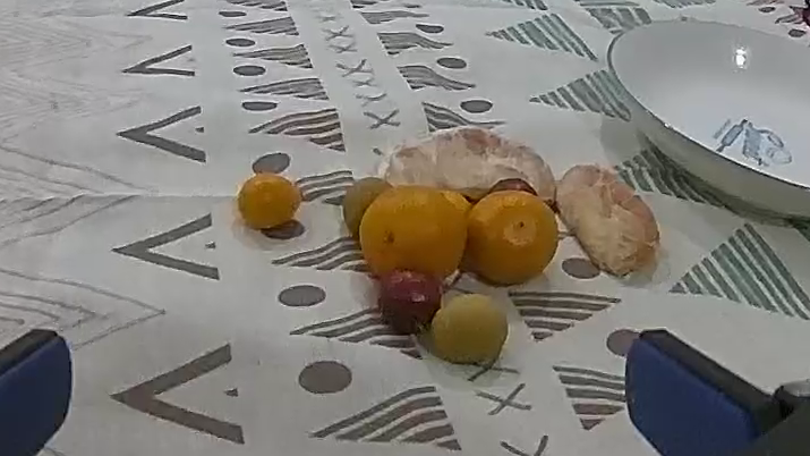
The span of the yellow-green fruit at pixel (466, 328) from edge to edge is 2.8 centimeters.
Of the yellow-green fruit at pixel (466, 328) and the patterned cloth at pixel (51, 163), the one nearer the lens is the yellow-green fruit.
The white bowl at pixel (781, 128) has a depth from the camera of 48.3 centimeters.
